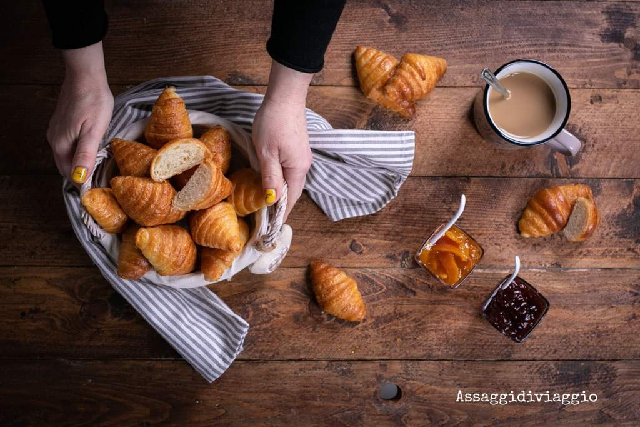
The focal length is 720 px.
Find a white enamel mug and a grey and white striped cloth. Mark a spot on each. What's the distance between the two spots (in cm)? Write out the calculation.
White enamel mug: at (554, 128), depth: about 74.8 cm
Grey and white striped cloth: at (329, 185), depth: about 75.3 cm
Gap across the image: about 24.3 cm
Depth gap = 75.3 - 74.8 = 0.5 cm
Distance = sqrt(gap across the image^2 + depth gap^2) = sqrt(24.3^2 + 0.5^2) = 24.3 cm
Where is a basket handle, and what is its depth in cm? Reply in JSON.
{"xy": [274, 222], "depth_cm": 62.1}
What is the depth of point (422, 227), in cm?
79.2
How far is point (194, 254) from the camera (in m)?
0.660
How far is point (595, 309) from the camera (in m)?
0.798
